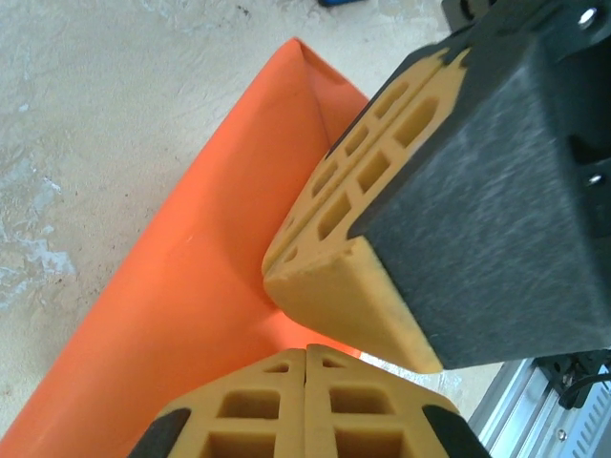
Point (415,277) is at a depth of 0.063m.
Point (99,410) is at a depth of 0.079m.
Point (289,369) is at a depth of 0.079m.
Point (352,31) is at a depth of 0.319m.
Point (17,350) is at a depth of 0.195m.
